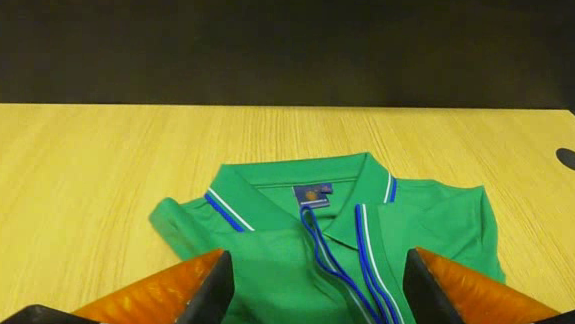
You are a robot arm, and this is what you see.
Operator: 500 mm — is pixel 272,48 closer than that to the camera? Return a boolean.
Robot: True
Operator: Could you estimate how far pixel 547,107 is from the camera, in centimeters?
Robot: Pixel 547,107 sits about 37.2 cm away.
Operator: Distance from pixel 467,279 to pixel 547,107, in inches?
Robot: Around 17.8 in, point to point.
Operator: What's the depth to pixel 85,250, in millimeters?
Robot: Maybe 216 mm.
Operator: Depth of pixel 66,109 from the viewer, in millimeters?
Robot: 345 mm.
